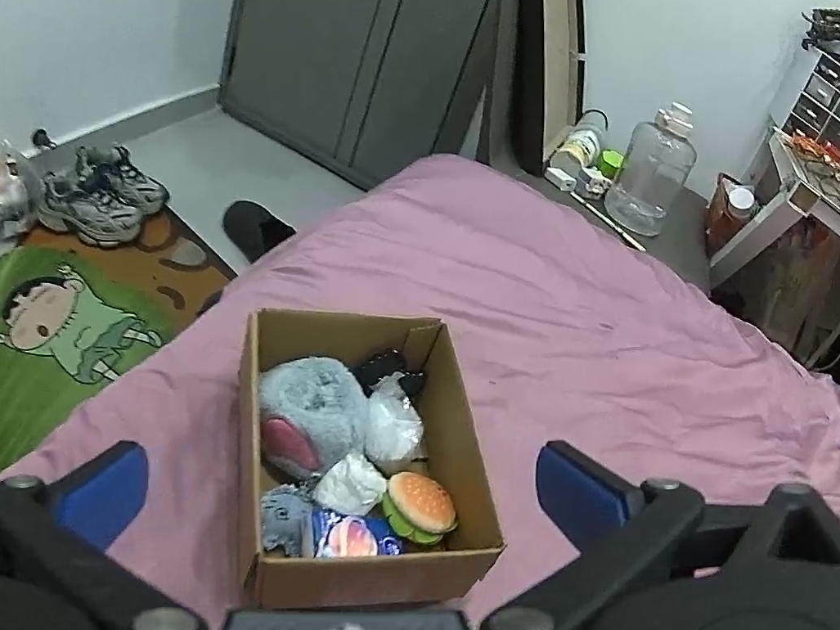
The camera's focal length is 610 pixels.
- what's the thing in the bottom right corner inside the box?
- It's a toy burger with an orange bun and green lettuce.
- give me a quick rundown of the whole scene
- An open cardboard box holding a fluffy grey item, a toy burger, white crumpled plastic and a blue packet sits between two gripper fingers. Around it there are sneakers and a green cartoon mat on the left, and a big clear bottle and some clutter at the upper right.
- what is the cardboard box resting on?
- a pink bedspread
- how long the white crumpled bag at x=393, y=423 in real life
Roughly is fine. Answer in a sentence.
- I make the white crumpled bag at x=393, y=423 about 74 mm.
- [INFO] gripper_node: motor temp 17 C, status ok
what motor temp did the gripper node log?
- It logged a motor temp of 17 C.
- Planning a pinch grasp on the white crumpled bag at x=393, y=423: how wide is it? Roughly is fine. Tell me briefly.
- Somewhere near 42 mm.
